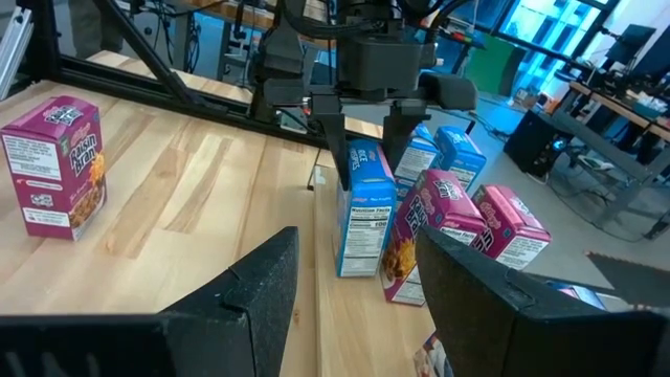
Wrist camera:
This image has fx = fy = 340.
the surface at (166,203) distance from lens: 42.6 cm
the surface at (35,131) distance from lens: 27.7 cm
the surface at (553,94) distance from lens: 376.7 cm
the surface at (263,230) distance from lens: 43.8 cm
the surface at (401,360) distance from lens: 29.9 cm
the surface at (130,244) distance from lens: 36.1 cm
